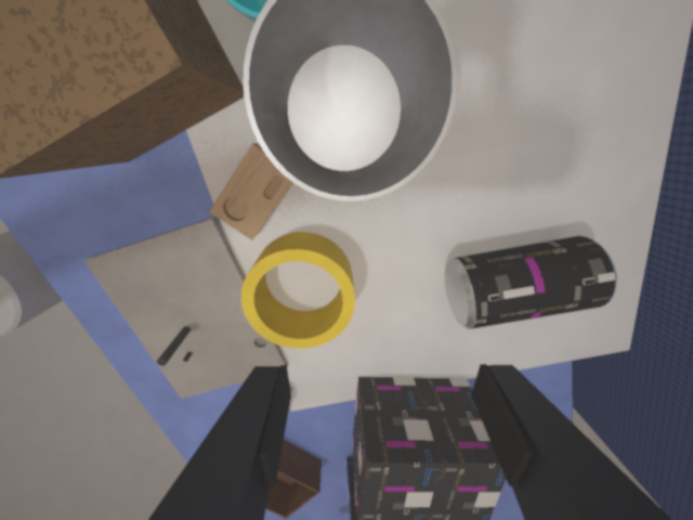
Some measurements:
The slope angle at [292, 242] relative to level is 90 degrees.
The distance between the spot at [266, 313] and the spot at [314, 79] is 20.1 cm.
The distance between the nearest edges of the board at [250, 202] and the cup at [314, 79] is 1.5 cm.
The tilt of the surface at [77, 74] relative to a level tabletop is 0 degrees.
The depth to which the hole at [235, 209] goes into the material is 0.7 cm.
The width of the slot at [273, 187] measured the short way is 0.9 cm.
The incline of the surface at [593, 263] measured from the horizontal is 41 degrees.
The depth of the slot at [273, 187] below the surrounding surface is 0.7 cm.
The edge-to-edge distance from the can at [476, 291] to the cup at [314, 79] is 10.6 cm.
